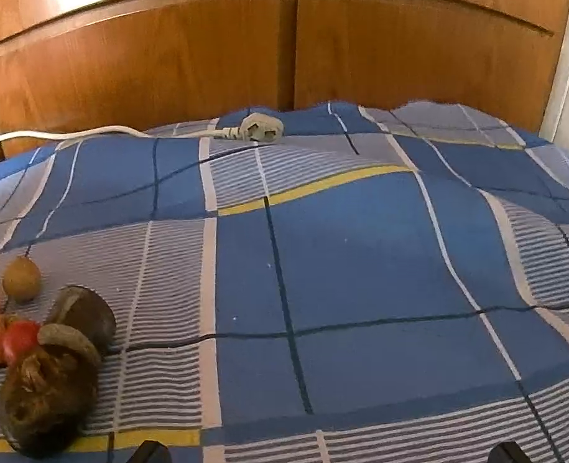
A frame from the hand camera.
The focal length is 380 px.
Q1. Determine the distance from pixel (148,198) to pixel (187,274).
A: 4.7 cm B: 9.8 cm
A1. B

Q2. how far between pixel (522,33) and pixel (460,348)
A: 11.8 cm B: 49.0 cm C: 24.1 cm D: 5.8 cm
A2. B

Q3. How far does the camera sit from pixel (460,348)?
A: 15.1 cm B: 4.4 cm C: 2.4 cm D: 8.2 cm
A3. A

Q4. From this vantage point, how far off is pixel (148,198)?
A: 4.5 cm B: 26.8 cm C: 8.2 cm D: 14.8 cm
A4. B

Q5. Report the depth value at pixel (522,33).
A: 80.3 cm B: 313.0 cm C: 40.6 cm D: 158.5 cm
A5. C

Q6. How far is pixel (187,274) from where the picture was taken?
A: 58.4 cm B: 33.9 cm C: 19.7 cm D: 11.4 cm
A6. C

